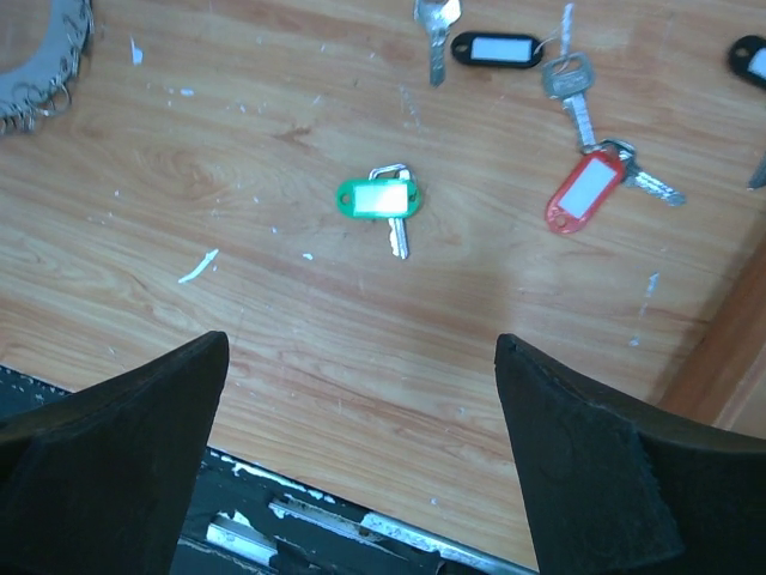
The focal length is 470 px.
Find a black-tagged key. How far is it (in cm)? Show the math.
Pixel: (474, 48)
Opposite edges: (451, 47), (542, 52)
Size in the image = sqrt((542 - 451)^2 + (52 - 47)^2) = 91 px
Actual size ≈ 4.8 cm
Depth = focal length * actual size / size in the image = 470 * 4.8 / 91 = 24.8 cm
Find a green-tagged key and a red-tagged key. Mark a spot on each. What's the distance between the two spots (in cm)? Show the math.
Green-tagged key: at (381, 198), depth ≈ 26.1 cm
Red-tagged key: at (600, 173), depth ≈ 24.3 cm
Difference in the image plane ≈ 11.6 cm
Depth difference = 26.1 - 24.3 = 1.8 cm
Straight-line distance = sqrt(difference in the image plane^2 + depth difference^2) = sqrt(11.6^2 + 1.8^2) = 11.7 cm
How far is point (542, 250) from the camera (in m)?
0.256
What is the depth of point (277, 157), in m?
0.276
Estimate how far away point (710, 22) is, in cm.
23.3
